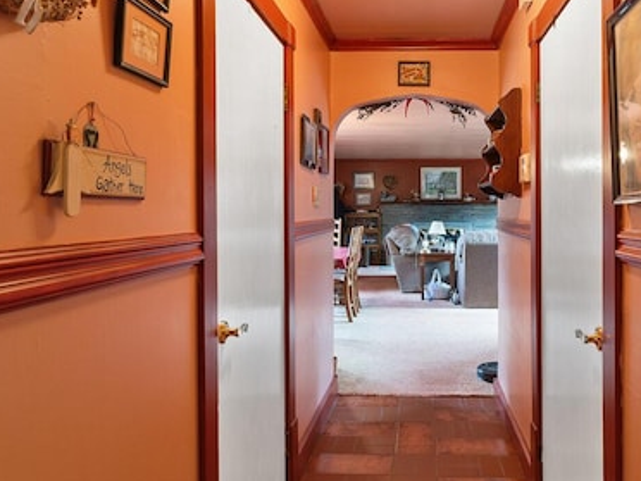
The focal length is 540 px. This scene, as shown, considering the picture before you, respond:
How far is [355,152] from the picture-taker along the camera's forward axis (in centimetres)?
1127

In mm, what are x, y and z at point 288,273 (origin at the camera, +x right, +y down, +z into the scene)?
(-127, 143, 2380)

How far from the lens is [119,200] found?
112 cm

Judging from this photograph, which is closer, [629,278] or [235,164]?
[629,278]

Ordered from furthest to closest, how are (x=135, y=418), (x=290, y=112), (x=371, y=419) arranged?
(x=371, y=419)
(x=290, y=112)
(x=135, y=418)

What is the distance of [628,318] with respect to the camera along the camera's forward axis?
128 cm

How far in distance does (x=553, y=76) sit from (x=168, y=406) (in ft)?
5.63

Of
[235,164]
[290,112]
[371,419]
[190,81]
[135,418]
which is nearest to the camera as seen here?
[135,418]

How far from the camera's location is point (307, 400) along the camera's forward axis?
2781 millimetres

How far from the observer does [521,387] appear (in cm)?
264

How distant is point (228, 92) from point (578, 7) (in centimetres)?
114

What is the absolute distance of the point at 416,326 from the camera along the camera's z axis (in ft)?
18.6

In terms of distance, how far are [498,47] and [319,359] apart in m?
2.19

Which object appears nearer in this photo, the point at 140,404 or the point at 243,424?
the point at 140,404

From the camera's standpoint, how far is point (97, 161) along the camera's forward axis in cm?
102

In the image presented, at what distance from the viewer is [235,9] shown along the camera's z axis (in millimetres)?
1795

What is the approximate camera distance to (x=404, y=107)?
729cm

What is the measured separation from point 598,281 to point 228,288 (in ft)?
3.61

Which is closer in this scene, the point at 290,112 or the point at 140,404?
the point at 140,404

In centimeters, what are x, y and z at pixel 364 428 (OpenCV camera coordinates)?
(26, 109, 311)

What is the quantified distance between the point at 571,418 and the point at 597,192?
0.80 m

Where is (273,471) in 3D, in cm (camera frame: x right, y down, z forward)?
(-18, 92, 219)

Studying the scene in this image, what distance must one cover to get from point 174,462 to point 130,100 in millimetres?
837
